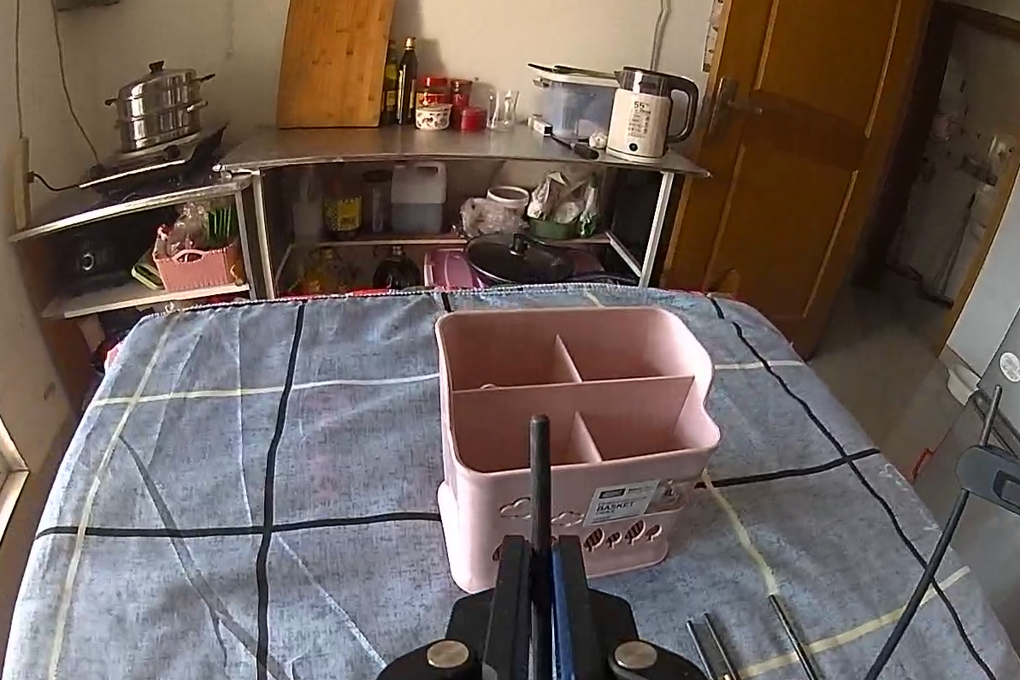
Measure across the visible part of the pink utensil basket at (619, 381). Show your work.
Actual size ~ 13.7 cm
Opposite edges: (574, 309), (580, 540)
Size in pixels = sqrt((580 - 574)**2 + (540 - 309)**2) = 231 px
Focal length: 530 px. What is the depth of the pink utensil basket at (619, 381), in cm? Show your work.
Depth = focal length * actual size / size in pixels = 530 * 13.7 / 231 = 31.4 cm
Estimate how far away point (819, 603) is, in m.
0.321
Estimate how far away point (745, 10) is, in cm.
101.7
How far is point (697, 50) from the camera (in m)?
1.391
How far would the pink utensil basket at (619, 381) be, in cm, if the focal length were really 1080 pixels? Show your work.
Depth = focal length * actual size / size in pixels = 1080 * 13.7 / 231 = 64.1 cm
